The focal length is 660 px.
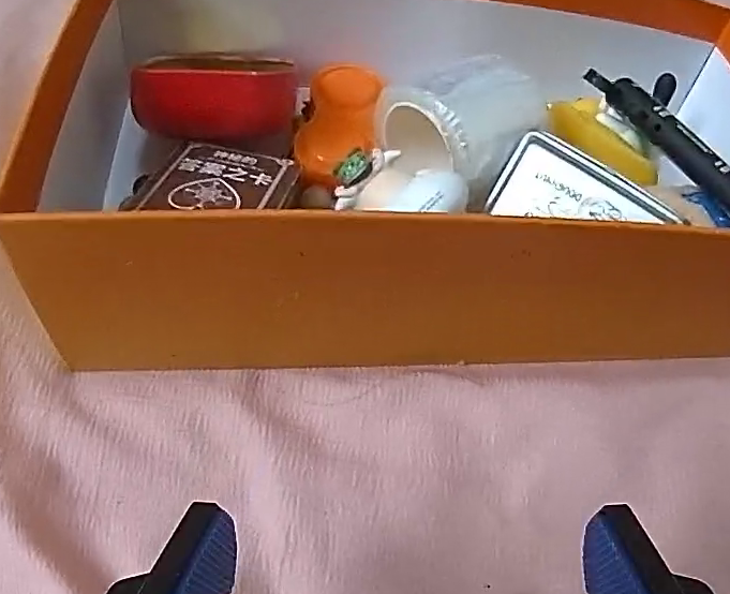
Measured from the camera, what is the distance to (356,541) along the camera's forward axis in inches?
5.98

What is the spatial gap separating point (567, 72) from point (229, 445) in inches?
6.96

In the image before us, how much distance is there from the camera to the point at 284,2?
20.5 cm

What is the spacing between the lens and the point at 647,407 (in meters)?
0.180

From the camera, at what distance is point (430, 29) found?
21.8 cm

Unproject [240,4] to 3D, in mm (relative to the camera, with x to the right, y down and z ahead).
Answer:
(-42, -98, 204)

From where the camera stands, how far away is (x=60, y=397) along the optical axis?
163 millimetres

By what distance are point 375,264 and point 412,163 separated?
6.4 cm

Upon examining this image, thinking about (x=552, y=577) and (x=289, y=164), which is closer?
(x=552, y=577)

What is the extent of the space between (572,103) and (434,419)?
0.415ft

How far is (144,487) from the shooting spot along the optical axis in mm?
153

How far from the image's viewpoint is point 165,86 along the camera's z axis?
0.588 ft

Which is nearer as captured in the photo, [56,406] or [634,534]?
[634,534]

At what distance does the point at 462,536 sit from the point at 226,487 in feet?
0.196

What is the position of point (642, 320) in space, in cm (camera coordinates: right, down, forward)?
(7.4, 0.5, 16.7)

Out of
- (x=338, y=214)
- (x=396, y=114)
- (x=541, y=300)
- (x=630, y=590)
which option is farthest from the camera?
(x=396, y=114)

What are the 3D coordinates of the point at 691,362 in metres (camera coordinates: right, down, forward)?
(0.103, 0.019, 0.190)

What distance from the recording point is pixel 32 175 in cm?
13.8

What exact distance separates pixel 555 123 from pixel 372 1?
7.4cm

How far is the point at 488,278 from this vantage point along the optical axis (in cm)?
14.6

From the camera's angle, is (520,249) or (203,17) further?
(203,17)

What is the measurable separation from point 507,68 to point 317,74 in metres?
0.066

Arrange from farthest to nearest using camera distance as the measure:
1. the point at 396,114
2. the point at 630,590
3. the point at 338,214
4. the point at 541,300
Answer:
the point at 396,114, the point at 541,300, the point at 338,214, the point at 630,590
